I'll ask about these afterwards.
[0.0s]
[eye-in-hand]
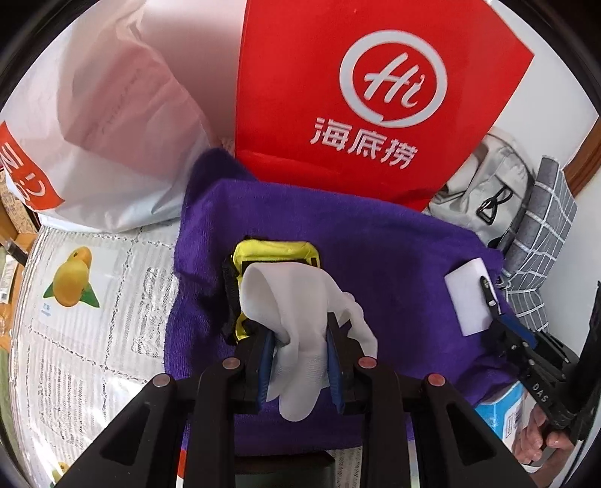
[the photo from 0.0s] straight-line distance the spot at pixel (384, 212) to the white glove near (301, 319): 6.4 inches
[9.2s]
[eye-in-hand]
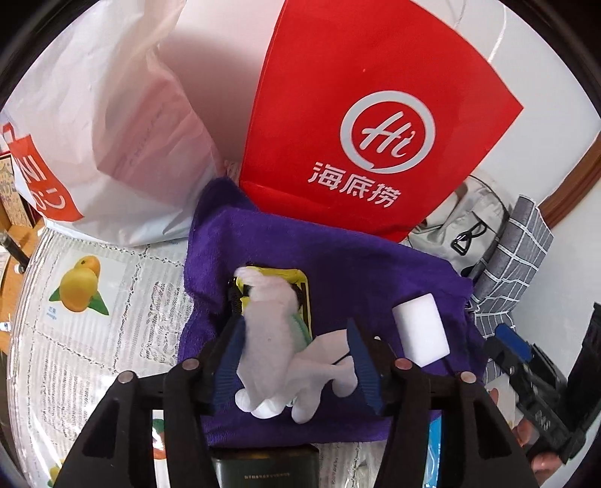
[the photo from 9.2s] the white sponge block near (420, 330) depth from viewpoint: 9.0 inches
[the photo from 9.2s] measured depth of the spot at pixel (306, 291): 8.8 inches
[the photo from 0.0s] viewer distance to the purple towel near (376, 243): 9.2 inches
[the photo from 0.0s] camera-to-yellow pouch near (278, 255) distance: 6.8 inches
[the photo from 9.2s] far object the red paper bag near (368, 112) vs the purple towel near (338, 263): the purple towel
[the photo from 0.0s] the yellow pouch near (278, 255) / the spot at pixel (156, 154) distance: 4.8 inches
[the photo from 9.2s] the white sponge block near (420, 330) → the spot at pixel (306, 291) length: 5.6 inches
